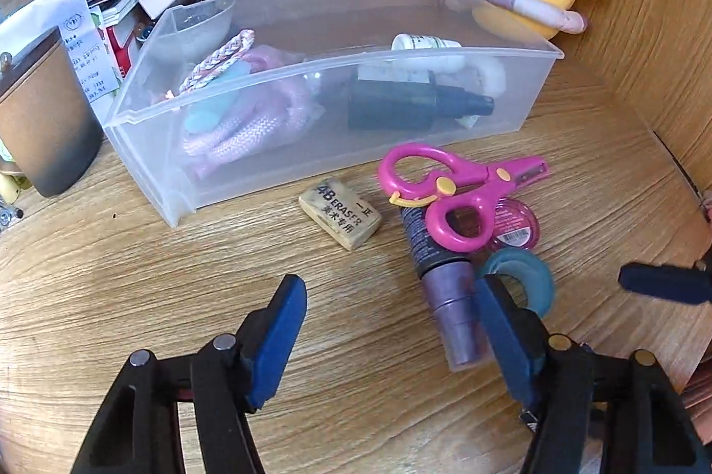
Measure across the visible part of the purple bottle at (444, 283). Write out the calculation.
Real span ≈ 2.3 cm
Edges: (423, 291), (474, 274)
Span in the image = √((474 − 423)² + (291 − 274)²) = 54 px
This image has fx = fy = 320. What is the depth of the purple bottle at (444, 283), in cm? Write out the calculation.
Distance from the camera = focal length × real span / span in the image = 320 × 2.3 / 54 = 13.6 cm
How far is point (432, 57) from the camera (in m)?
0.138
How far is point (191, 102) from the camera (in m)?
0.102
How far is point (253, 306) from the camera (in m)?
0.130
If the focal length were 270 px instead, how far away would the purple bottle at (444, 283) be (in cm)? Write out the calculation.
Distance from the camera = focal length × real span / span in the image = 270 × 2.3 / 54 = 11.5 cm
